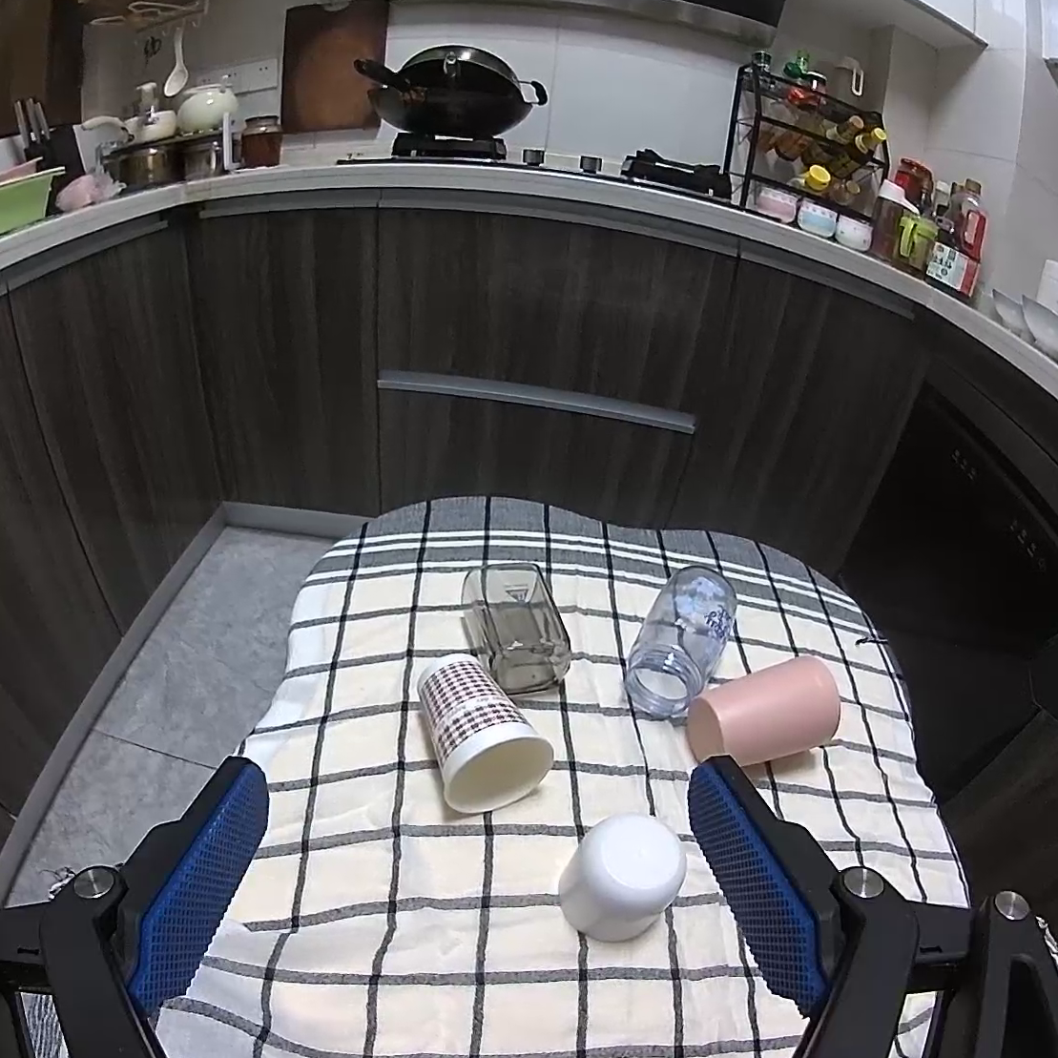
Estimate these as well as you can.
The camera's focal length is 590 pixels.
- If you cut out the paper cup located at <492, 756> and the pink cup located at <773, 713> and pasted them in a row reversing their left-to-right order, which would be leftmost, the pink cup located at <773, 713> or the paper cup located at <492, 756>?
- The pink cup.
- In a mirrored copy of the camera image, which side of the pink cup located at <773, 713> would the paper cup located at <492, 756> appear on: left or right?
- Right.
